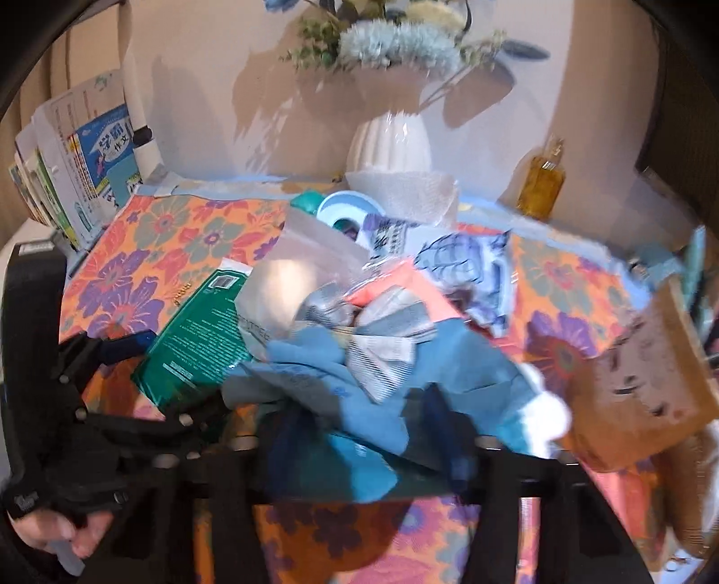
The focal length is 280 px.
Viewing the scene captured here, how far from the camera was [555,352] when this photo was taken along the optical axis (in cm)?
19.0

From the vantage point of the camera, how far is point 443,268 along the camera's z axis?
18.0cm

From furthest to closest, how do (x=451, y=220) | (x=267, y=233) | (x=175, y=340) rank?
1. (x=267, y=233)
2. (x=451, y=220)
3. (x=175, y=340)

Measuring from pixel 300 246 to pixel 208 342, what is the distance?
9.5 cm

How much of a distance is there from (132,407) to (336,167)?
38.6 cm

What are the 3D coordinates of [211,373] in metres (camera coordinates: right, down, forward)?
(-0.100, 0.036, 0.162)

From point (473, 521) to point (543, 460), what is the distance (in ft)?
0.288

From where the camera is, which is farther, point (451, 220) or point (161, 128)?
point (161, 128)

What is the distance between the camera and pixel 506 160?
0.989 ft

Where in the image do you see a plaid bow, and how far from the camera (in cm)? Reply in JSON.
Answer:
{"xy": [387, 351], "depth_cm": 12.1}

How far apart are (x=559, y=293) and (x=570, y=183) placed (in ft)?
0.706

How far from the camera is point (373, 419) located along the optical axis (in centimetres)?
9.7

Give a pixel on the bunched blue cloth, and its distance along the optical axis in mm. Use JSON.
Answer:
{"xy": [360, 395], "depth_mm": 103}

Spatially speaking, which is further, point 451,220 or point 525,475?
point 451,220

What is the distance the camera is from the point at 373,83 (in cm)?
18.5

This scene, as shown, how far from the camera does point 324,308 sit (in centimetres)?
14.4

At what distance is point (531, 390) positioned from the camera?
10.9 centimetres

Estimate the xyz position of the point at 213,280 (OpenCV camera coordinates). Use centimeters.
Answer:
(-13.0, -3.4, 21.7)

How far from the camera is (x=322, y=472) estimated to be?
89 mm

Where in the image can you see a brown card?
(643, 382)
